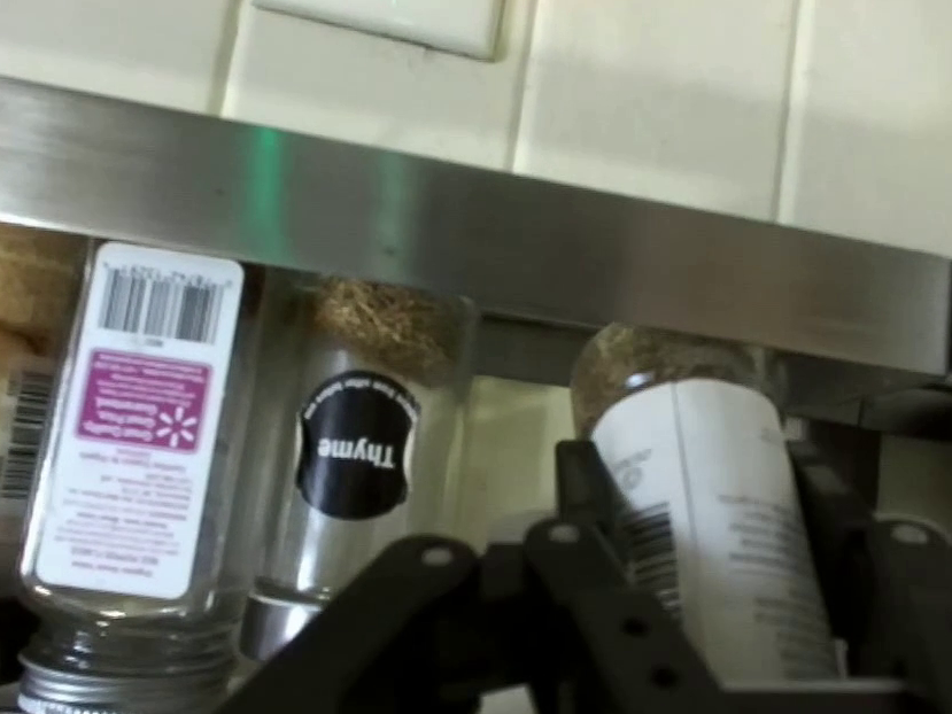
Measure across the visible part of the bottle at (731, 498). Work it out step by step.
Real span ≈ 3.1 cm
Edge pixels: (620, 520), (795, 487)
Span in the image = √((795 - 620)² + (520 - 487)²) = 178 px
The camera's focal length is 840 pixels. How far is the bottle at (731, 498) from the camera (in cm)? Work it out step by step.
Distance = focal length × real span / span in the image = 840 × 3.1 / 178 = 14.6 cm
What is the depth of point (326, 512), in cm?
17.6
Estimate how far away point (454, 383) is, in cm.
19.4
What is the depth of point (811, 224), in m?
0.260
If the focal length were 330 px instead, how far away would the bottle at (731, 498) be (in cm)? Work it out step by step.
Distance = focal length × real span / span in the image = 330 × 3.1 / 178 = 5.7 cm
